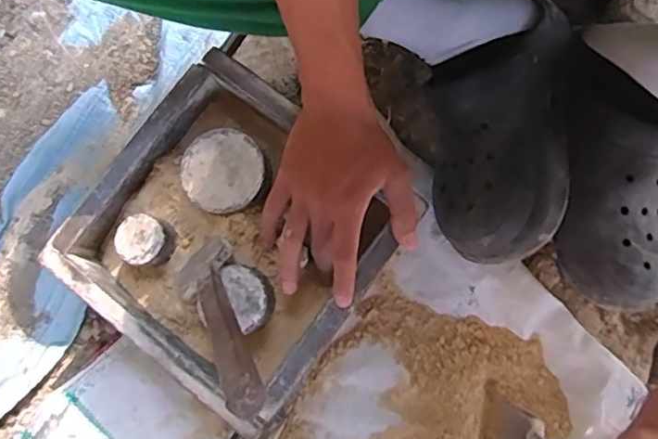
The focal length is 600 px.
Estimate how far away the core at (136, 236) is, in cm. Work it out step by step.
Opposite edges: (140, 213), (140, 266)
Actual size ≈ 4.7 cm
Size in the image = 266 - 213 = 53 px
Depth = focal length × actual size / size in the image = 600 × 4.7 / 53 = 53.2 cm
